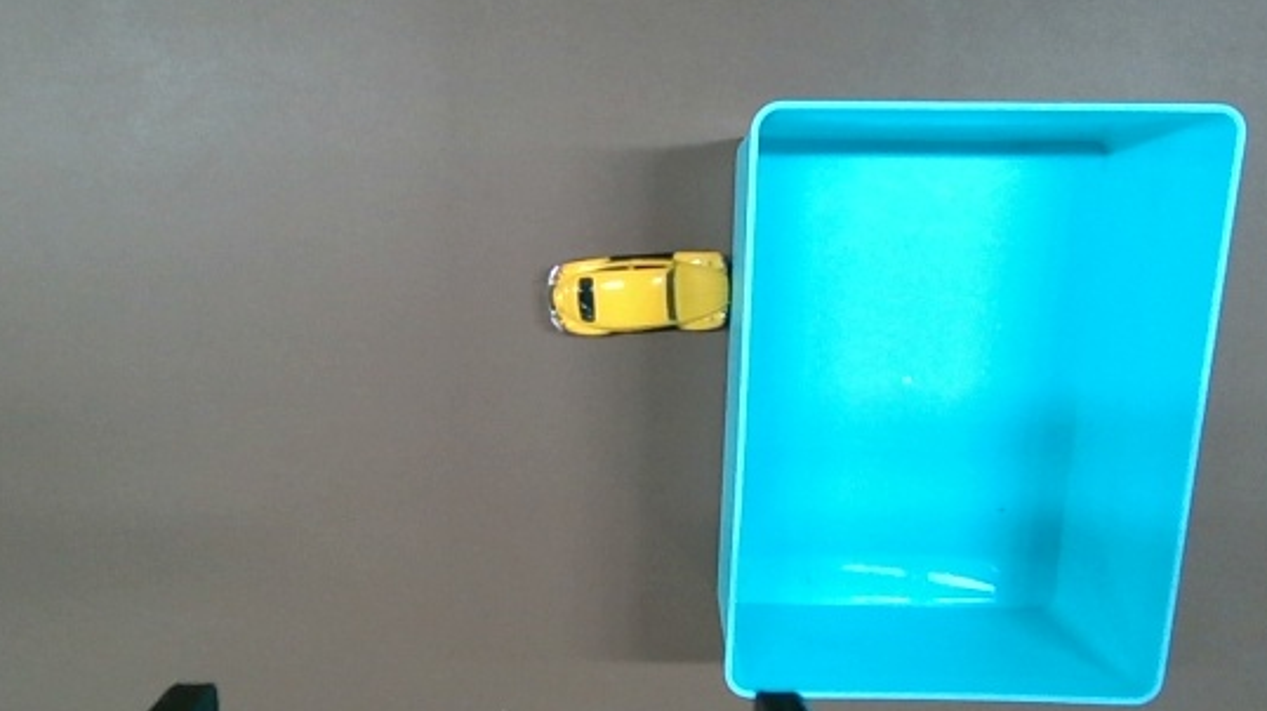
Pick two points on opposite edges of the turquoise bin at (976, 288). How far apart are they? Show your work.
Actual size ≈ 23.5 cm
Edges: (729, 389), (1202, 409)
Size in the image = sqrt((1202 - 729)^2 + (409 - 389)^2) = 473 px
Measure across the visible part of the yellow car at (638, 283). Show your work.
Actual size ≈ 4.3 cm
Edges: (637, 257), (641, 330)
Size in the image = sqrt((641 - 637)^2 + (330 - 257)^2) = 73 px
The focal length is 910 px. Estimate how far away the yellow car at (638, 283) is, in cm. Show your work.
Distance from the camera = focal length * actual size / size in the image = 910 * 4.3 / 73 = 53.6 cm
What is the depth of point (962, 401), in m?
0.567
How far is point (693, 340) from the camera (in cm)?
56.8
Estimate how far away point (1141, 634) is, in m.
0.496
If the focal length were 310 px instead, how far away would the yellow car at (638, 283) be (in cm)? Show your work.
Distance from the camera = focal length * actual size / size in the image = 310 * 4.3 / 73 = 18.3 cm
